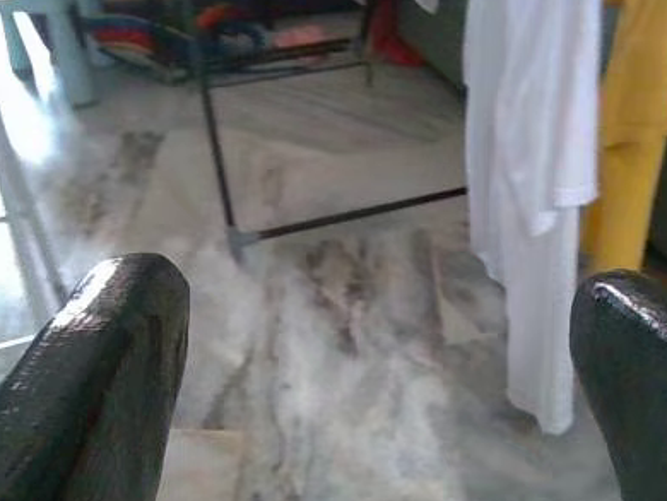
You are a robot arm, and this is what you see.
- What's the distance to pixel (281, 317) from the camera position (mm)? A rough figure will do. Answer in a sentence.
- From the lens, pixel (281, 317) is about 1112 millimeters away.
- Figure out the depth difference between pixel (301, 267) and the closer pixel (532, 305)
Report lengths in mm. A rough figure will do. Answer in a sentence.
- The offset in depth of pixel (301, 267) relative to pixel (532, 305) is 394 millimeters.
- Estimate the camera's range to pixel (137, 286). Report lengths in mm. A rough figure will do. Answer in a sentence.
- In camera coordinates, pixel (137, 286) has a depth of 86 millimeters.
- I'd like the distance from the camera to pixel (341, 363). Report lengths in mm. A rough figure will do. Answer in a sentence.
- The z-distance from the camera to pixel (341, 363) is 1034 millimeters.
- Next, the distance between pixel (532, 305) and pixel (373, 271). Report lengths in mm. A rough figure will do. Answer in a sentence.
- The vector from pixel (532, 305) to pixel (373, 271) has a length of 417 millimeters.
